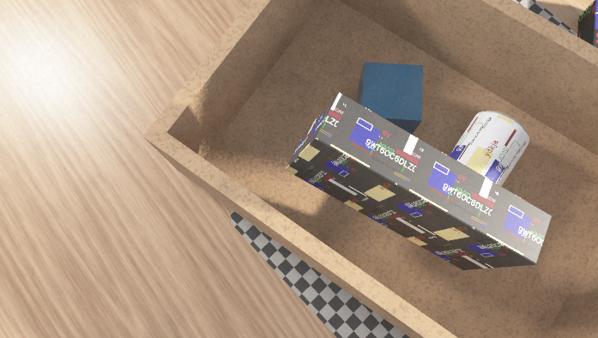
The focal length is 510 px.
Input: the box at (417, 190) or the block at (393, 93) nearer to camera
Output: The box
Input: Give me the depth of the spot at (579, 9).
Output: 54.9 centimeters
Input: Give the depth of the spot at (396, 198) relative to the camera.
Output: 36.0 centimeters
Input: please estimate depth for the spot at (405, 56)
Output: 53.4 centimeters
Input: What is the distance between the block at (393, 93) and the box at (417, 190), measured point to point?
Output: 15.1 centimeters
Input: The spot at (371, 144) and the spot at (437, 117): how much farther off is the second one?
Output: 17.7 centimeters
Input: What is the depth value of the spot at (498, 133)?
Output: 45.9 centimeters
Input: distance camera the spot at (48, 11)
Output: 55.4 centimeters
